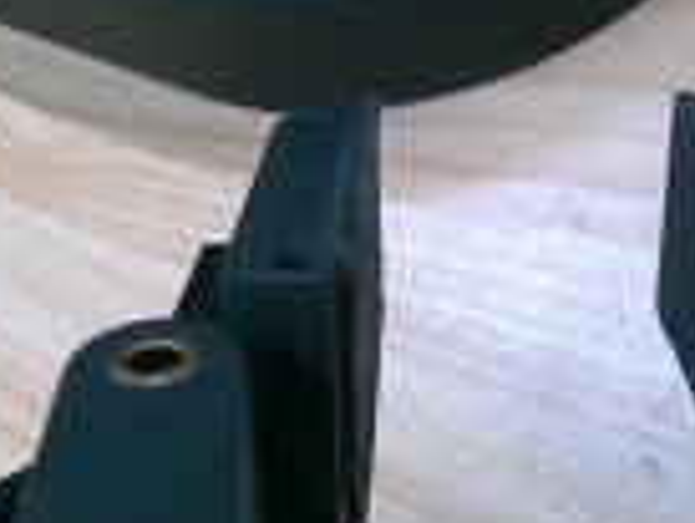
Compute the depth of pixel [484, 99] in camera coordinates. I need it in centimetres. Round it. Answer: approximately 19 centimetres
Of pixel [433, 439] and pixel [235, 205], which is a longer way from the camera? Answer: pixel [235, 205]
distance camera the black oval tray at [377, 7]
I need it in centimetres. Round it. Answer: approximately 17 centimetres
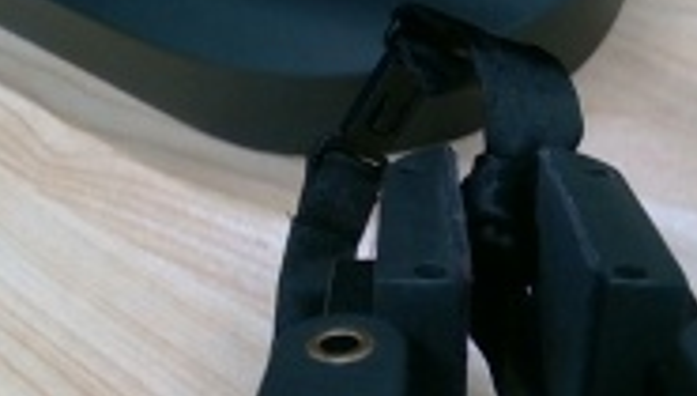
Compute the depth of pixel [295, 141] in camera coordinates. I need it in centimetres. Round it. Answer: approximately 19 centimetres
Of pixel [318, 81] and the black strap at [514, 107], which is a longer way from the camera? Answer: pixel [318, 81]
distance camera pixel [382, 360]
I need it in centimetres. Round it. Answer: approximately 7 centimetres
